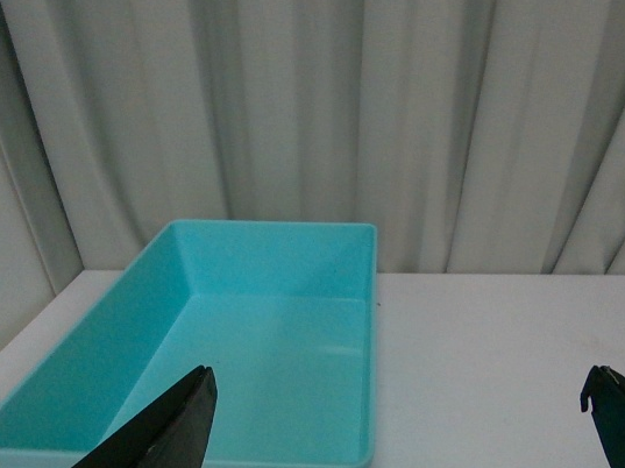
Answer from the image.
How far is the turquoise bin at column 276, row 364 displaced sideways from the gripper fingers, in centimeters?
left by 8.5

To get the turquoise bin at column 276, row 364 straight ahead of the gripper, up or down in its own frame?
down

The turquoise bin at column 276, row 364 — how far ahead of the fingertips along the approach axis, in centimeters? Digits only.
28.1

